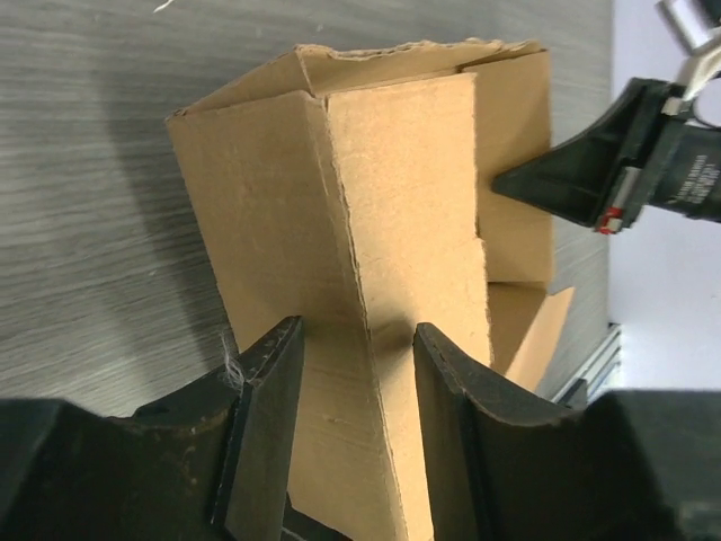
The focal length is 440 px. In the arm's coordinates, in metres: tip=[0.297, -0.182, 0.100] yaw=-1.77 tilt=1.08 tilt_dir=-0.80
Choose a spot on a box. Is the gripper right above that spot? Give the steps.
Box: pixel (339, 169)
Where the gripper would land: (354, 322)
Offset right in the picture ≈ -0.017 m
Offset up in the picture ≈ 0.048 m
Picture right, in the arm's axes = (cos(yaw), sin(yaw)) = (cos(-1.77), sin(-1.77)) = (-0.198, -0.980)
Picture up, in the arm's axes = (-sin(yaw), cos(yaw)) = (0.980, -0.198)
Move = offset right × picture right + offset up × picture up = -0.017 × (-0.198, -0.980) + 0.048 × (0.980, -0.198) = (0.050, 0.007) m
Target = tip + move = (0.297, -0.182) + (0.050, 0.007) = (0.347, -0.175) m
Distance to move = √(0.050² + 0.007²) = 0.050 m
Lined up (within 0.02 m)? 0.050 ≥ 0.02, so no
